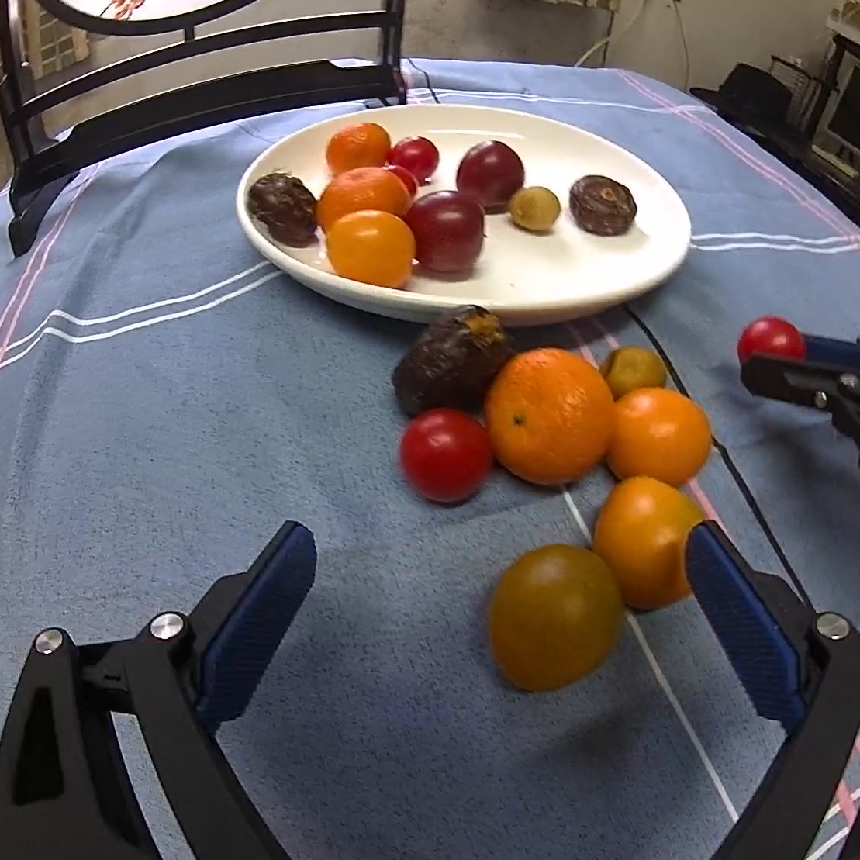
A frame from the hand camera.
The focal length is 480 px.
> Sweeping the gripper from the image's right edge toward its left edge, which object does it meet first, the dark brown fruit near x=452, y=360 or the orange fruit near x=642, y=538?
The orange fruit.
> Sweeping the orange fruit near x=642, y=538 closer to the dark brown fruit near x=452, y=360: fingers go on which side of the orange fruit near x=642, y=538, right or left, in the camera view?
Right.
